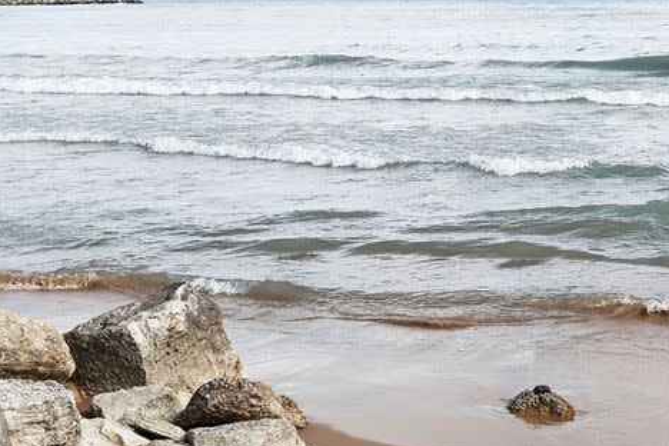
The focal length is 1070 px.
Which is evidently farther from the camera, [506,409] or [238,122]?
[238,122]

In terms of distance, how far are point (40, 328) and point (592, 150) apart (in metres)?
12.0

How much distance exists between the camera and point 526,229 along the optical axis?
39.1 feet

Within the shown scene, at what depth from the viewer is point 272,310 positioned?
30.9 feet

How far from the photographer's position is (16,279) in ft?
35.1

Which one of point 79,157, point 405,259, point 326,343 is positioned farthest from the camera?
point 79,157

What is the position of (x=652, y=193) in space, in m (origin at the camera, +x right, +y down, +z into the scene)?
(3.98, -0.37, 13.35)

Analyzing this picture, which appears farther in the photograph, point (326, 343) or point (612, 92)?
point (612, 92)

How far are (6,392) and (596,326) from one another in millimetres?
4984

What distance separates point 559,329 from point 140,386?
11.7 feet

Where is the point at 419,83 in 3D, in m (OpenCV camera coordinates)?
(2.24, -3.67, 28.17)

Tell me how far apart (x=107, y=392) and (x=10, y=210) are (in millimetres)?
7692

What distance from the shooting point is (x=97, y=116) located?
23.9 m

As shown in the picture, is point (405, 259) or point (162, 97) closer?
point (405, 259)

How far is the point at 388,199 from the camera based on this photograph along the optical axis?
1387 centimetres

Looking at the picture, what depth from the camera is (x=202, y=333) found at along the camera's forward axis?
6.95 meters

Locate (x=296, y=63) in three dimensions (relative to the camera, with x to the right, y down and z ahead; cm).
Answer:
(-124, -521, 3506)

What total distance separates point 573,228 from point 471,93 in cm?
1402

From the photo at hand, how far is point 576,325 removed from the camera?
8648mm

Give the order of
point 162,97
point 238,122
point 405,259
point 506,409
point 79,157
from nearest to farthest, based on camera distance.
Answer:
1. point 506,409
2. point 405,259
3. point 79,157
4. point 238,122
5. point 162,97

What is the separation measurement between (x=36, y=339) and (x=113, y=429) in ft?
2.72

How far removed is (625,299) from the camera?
9.17 meters

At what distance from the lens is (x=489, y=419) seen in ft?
21.5
